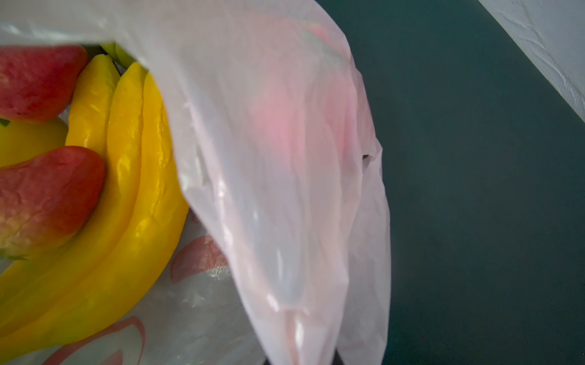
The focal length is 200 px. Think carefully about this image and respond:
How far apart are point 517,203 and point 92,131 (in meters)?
0.364

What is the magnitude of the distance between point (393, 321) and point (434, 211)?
0.101 m

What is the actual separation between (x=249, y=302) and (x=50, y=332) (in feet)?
0.396

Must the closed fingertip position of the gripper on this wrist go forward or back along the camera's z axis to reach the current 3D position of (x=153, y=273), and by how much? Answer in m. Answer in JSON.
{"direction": "forward", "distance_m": 0.036}

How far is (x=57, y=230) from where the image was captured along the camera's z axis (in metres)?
0.115

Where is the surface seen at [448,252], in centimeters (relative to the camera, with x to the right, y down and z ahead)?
(14.0, 6.1, 18.6)

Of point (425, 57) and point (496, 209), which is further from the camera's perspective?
point (425, 57)

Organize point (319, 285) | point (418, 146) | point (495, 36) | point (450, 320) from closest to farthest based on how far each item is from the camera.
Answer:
point (319, 285) → point (450, 320) → point (418, 146) → point (495, 36)

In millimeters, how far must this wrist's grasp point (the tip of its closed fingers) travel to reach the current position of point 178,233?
94

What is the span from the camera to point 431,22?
27.9 centimetres

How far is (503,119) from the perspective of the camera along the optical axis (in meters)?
0.231

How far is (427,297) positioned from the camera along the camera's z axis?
0.175 meters

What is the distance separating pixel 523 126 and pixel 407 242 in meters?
0.192

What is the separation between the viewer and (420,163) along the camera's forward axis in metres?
0.212

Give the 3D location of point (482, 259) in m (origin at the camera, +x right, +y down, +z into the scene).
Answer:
(0.169, 0.066, 0.184)

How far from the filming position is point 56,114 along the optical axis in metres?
0.147

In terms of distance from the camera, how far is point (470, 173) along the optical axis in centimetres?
20.9

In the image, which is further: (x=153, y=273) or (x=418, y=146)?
(x=418, y=146)

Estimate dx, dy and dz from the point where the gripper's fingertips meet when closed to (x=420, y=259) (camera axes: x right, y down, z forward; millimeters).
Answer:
(109, 15, 89)

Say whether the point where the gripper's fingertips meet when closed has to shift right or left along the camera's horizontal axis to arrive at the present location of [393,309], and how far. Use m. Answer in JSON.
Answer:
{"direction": "right", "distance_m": 0.079}

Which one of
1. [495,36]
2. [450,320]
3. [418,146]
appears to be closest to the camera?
[450,320]

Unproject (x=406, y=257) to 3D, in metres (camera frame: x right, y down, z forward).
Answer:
(0.102, 0.064, 0.185)

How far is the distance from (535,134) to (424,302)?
21.7cm

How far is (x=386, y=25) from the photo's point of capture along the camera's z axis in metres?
0.276

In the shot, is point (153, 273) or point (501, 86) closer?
point (153, 273)

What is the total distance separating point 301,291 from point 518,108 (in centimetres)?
31.7

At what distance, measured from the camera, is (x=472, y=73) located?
0.251 metres
